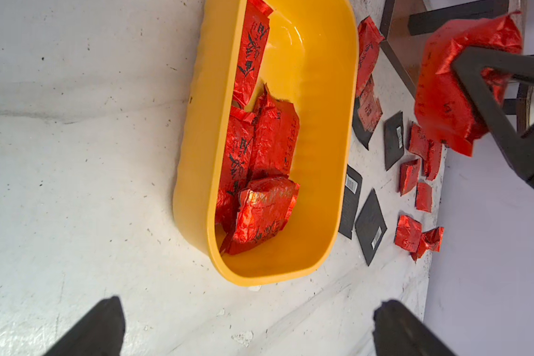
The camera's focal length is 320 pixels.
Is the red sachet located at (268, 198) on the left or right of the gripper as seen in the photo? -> Right.
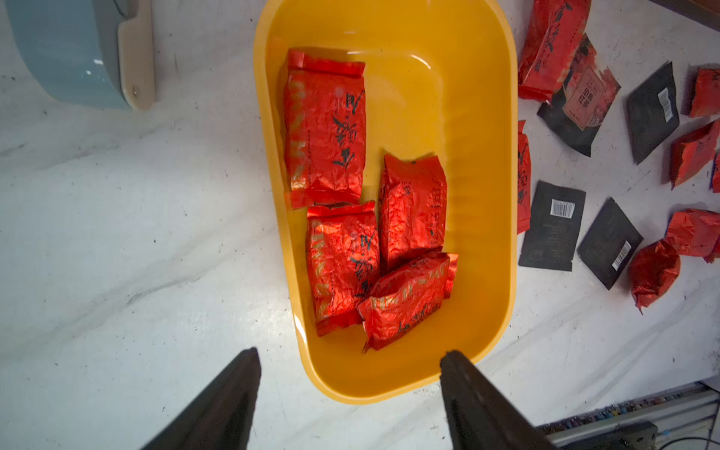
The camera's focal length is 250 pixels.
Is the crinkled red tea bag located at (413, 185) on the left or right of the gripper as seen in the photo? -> Right.
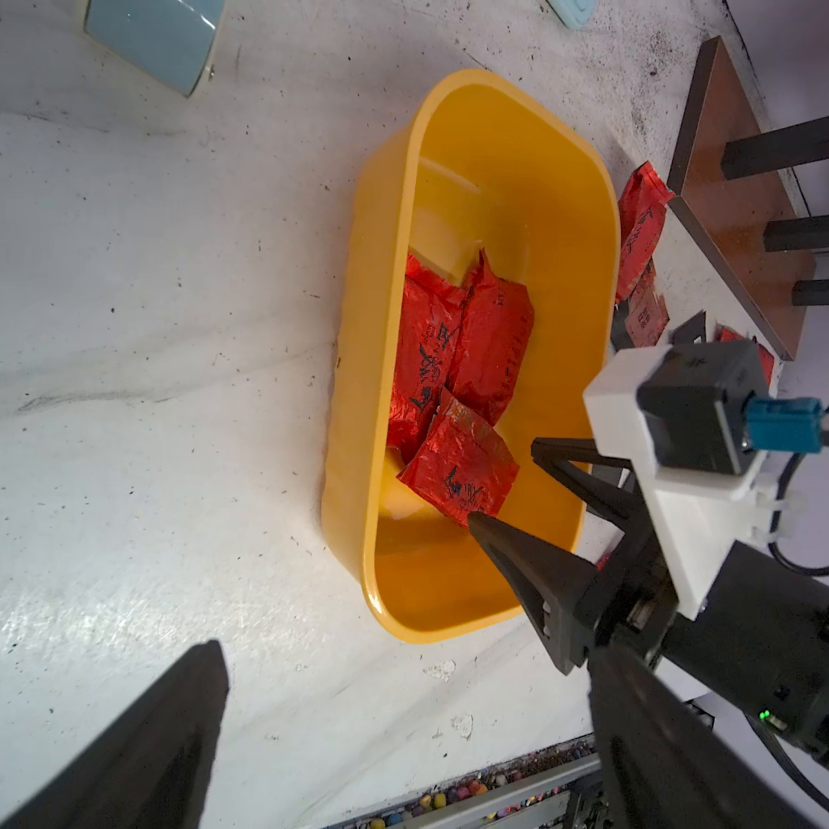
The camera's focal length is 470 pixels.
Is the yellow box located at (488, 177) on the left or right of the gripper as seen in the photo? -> Right.
